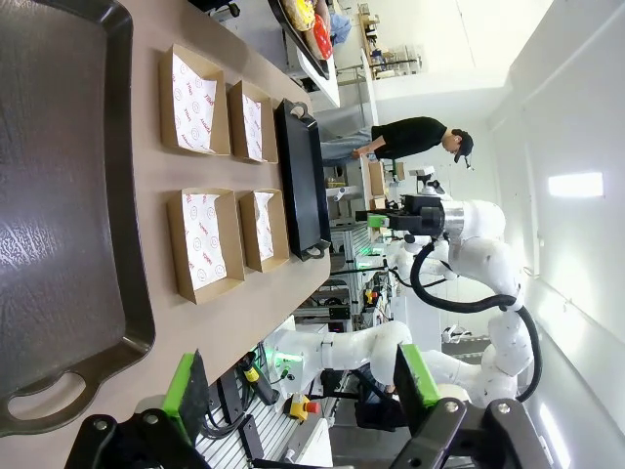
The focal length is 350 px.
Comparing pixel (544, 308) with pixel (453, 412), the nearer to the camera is pixel (453, 412).
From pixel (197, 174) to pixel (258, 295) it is 26 cm.
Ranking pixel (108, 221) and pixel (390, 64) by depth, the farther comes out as pixel (390, 64).
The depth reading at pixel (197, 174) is 49 cm.
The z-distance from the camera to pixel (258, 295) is 64 cm.
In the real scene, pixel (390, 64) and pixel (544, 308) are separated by 343 cm, point to point.
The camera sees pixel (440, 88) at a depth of 385 cm.
